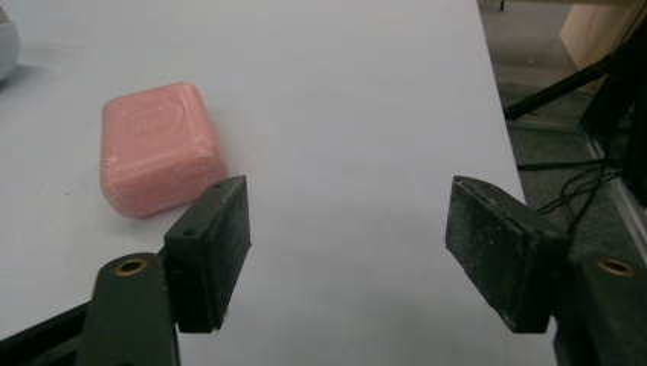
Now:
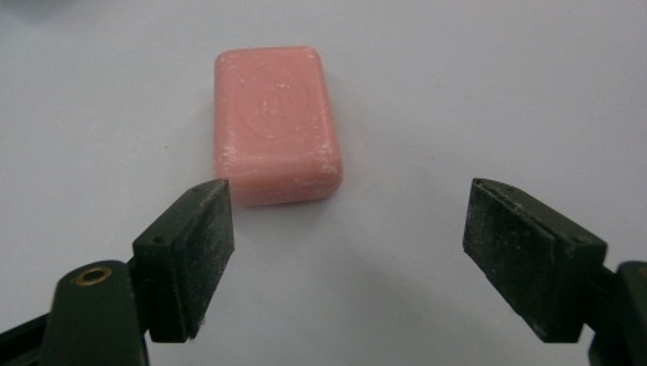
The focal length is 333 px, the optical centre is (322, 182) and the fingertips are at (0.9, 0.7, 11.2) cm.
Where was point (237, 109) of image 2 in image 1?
[120, 132]
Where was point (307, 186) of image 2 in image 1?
[191, 175]
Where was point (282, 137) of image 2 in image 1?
[160, 140]
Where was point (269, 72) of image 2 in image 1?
[148, 103]
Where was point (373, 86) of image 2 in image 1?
[252, 107]
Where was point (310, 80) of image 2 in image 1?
[185, 99]
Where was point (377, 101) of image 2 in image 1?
[258, 116]
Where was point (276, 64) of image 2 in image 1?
[155, 97]
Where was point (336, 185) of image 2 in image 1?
[220, 170]
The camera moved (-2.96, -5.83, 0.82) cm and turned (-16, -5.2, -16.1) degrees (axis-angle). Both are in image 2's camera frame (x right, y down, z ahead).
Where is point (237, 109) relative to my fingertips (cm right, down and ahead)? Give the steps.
In image 1: (120, 132)
Lens distortion: small
Corrected for the turn = (120, 132) rotated by (16, 5.2, 16.1) degrees = (176, -19)
Parallax in y = -19 − 109 = -128 px
Pixels from centre = -19 − 182 = -201 px
Depth = (focal length × move down − pixels from centre × move ahead) ÷ parallax = (333 × (-5.83) − (-201) × 0.82) ÷ (-128) = (-1941.39 − (-164.82)) ÷ (-128) = -1776.57 ÷ (-128) = 13.9 cm
Right of the camera = (x − centre x) × depth ÷ focal length = (237 − 322) × 13.9 ÷ 333 = -3.5 cm
Down from the camera = (y − centre y) × depth ÷ focal length = (109 − 182) × 13.9 ÷ 333 = -3.0 cm
From the fingertips = (right, down, depth) − fingertips = (-3.5, -3.0, 13.9) − (0.9, 0.7, 11.2) = (-4.4, -3.7, 2.7) cm
Between the fingers? no
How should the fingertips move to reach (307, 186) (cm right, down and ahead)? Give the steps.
In image 1: (191, 175)
Lens distortion: small
Corrected for the turn = (191, 175) rotated by (16, 5.2, 16.1) degrees = (238, 48)
Parallax in y = 48 − 186 = -138 px
Pixels from centre = 48 − 182 = -134 px
Depth = (focal length × move down − pixels from centre × move ahead) ÷ parallax = (333 × (-5.83) − (-134) × 0.82) ÷ (-138) = (-1941.39 − (-109.88)) ÷ (-138) = -1831.51 ÷ (-138) = 13.3 cm
Right of the camera = (x − centre x) × depth ÷ focal length = (307 − 322) × 13.3 ÷ 333 = -0.6 cm
Down from the camera = (y − centre y) × depth ÷ focal length = (186 − 182) × 13.3 ÷ 333 = 0.2 cm
From the fingertips = (right, down, depth) − fingertips = (-0.6, 0.2, 13.3) − (0.9, 0.7, 11.2) = (-1.5, -0.5, 2.1) cm
Between the fingers? no
